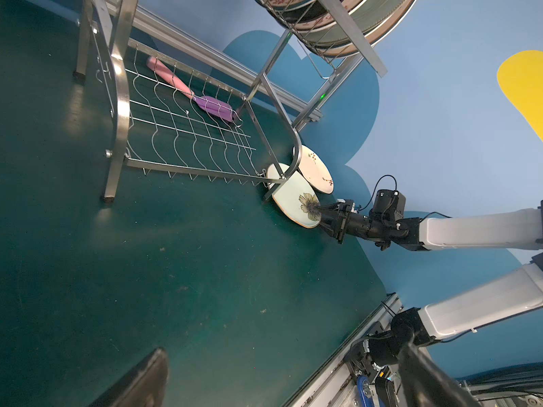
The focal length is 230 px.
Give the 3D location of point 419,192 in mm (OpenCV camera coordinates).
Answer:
(474, -30, 706)

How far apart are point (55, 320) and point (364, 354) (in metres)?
0.514

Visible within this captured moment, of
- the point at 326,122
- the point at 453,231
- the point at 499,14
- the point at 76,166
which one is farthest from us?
the point at 326,122

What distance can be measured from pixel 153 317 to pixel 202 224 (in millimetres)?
155

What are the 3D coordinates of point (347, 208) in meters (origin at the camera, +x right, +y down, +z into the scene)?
(0.193, 0.015, 0.562)

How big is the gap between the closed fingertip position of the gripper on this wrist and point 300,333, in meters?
0.359

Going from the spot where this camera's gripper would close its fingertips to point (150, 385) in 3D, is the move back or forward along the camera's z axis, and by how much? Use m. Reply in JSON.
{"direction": "back", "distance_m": 0.019}

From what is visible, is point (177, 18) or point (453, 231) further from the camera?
point (177, 18)

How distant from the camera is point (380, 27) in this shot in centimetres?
32.6

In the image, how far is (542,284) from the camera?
0.296 meters

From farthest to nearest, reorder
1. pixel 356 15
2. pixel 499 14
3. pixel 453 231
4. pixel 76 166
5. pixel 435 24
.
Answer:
pixel 435 24
pixel 499 14
pixel 453 231
pixel 76 166
pixel 356 15

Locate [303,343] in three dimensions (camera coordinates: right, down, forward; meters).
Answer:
(0.060, 0.239, 0.394)

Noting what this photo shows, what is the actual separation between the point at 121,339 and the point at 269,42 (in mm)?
703

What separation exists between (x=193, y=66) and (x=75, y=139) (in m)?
0.361

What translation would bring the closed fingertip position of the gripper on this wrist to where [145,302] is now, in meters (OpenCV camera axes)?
(-0.161, 0.058, 0.196)

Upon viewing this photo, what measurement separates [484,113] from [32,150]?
93.3 centimetres

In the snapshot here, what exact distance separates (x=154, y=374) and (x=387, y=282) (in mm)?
822

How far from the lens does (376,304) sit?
2.022 feet

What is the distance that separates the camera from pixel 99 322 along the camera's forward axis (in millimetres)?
249

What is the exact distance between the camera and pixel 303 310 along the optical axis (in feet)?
1.426

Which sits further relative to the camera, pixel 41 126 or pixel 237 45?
pixel 237 45

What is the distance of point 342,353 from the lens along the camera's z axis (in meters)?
0.434

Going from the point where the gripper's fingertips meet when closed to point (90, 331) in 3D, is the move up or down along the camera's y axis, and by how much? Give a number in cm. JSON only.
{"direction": "down", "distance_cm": 6.7}

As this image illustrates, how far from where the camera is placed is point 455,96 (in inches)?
25.42

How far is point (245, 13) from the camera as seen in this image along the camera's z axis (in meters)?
0.585

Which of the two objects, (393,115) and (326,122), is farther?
(326,122)

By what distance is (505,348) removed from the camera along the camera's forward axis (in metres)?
0.552
